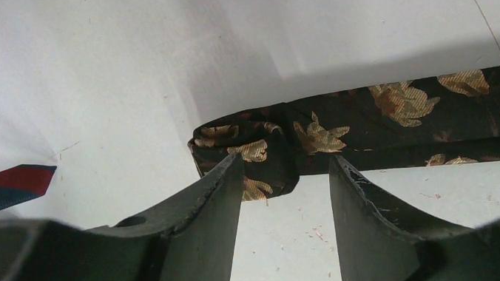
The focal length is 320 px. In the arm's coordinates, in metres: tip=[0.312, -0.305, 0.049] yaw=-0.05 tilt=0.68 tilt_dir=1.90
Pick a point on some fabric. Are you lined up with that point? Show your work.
Fabric: pixel (15, 185)
Spot straight below the gripper: (296, 146)
Error right in the picture ≈ -0.205 m
Error up in the picture ≈ -0.046 m
Picture right, in the arm's axes = (cos(yaw), sin(yaw)) = (cos(-0.05), sin(-0.05)) = (0.999, -0.050)
Picture up, in the arm's axes = (-sin(yaw), cos(yaw)) = (0.050, 0.999)
Move = error right × picture right + error up × picture up = -0.205 × (0.999, -0.050) + (-0.046) × (0.050, 0.999) = (-0.207, -0.036) m
Goal = tip + move = (0.312, -0.305) + (-0.207, -0.036) = (0.105, -0.341) m
Distance to move = √((-0.207)² + (-0.036)²) = 0.210 m
Lined up (within 0.02 m)? 0.210 ≥ 0.02, so no
